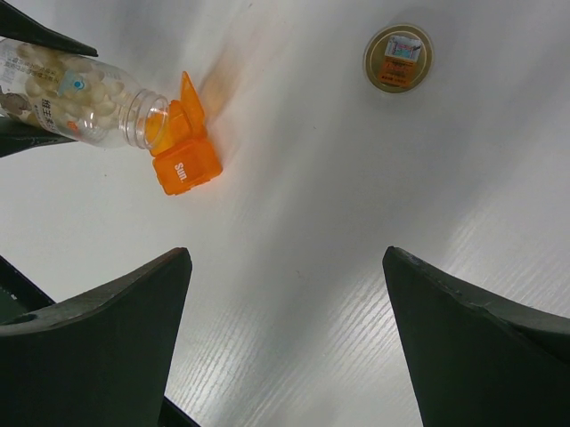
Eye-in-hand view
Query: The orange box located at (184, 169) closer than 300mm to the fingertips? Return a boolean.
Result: true
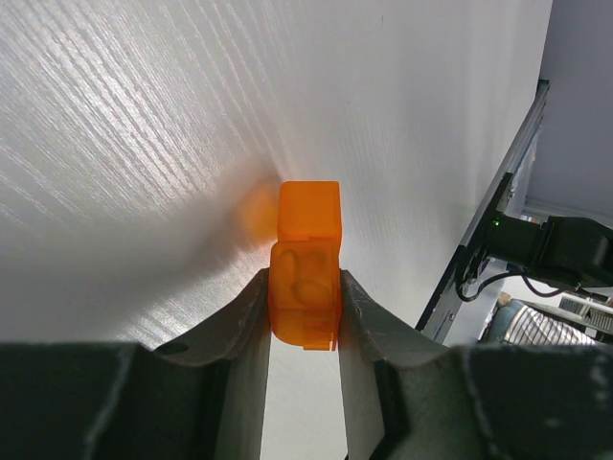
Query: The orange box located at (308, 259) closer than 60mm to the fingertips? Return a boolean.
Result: true
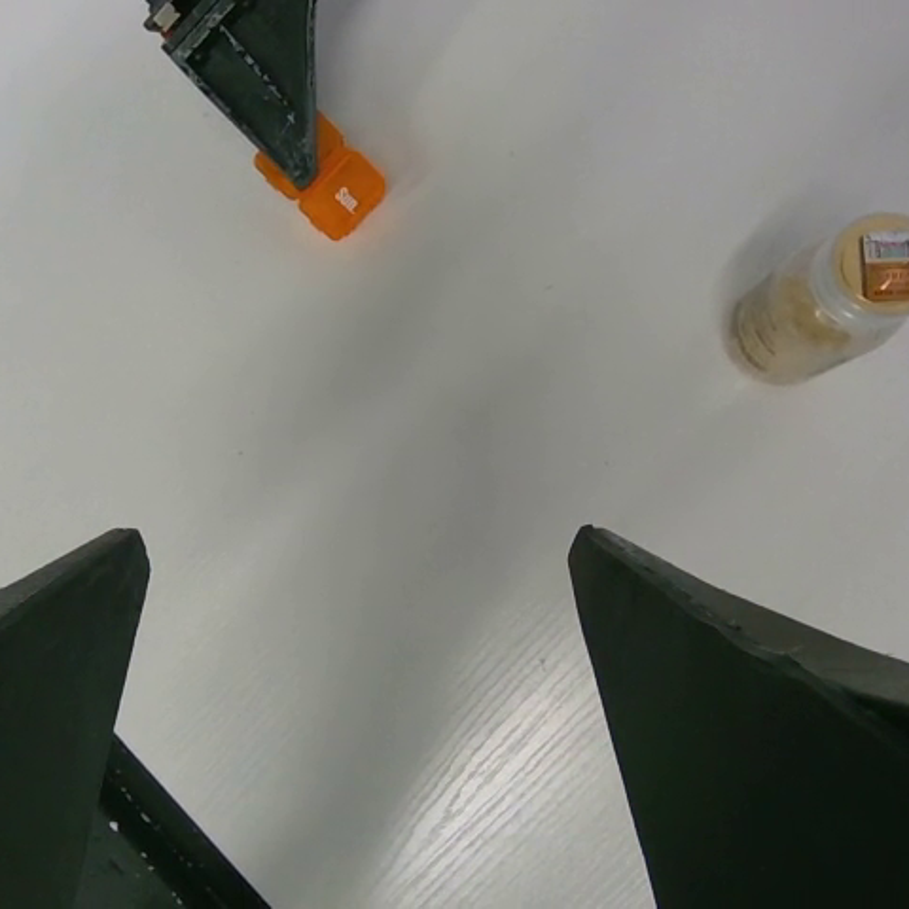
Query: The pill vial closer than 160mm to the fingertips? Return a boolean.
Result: false
